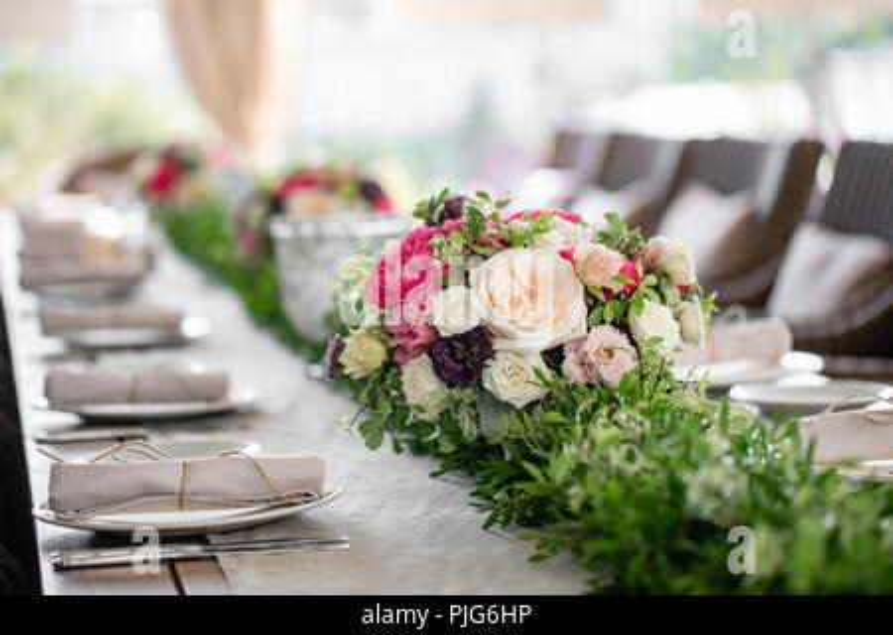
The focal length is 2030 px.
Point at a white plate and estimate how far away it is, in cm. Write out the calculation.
Position in the image: (181, 518)
Endpoints: (38, 518), (340, 495)
Apparent size = √((340 − 38)² + (518 − 495)²) = 303 px
True size ≈ 25.0 cm
Distance = focal length × true size ÷ apparent size = 2030 × 25.0 ÷ 303 = 167.5 cm
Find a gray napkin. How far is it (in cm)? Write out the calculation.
Position in the image: (183, 483)
Endpoints: (50, 489), (324, 477)
Apparent size = √((324 − 50)² + (489 − 477)²) = 274 px
True size ≈ 23.3 cm
Distance = focal length × true size ÷ apparent size = 2030 × 23.3 ÷ 274 = 172.6 cm
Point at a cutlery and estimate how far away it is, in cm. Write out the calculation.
Position in the image: (193, 552)
Endpoints: (50, 560), (348, 544)
Apparent size = √((348 − 50)² + (560 − 544)²) = 298 px
True size ≈ 24.0 cm
Distance = focal length × true size ÷ apparent size = 2030 × 24.0 ÷ 298 = 163.5 cm
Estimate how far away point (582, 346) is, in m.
1.784
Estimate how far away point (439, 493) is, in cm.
185.0
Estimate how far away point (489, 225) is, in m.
1.831
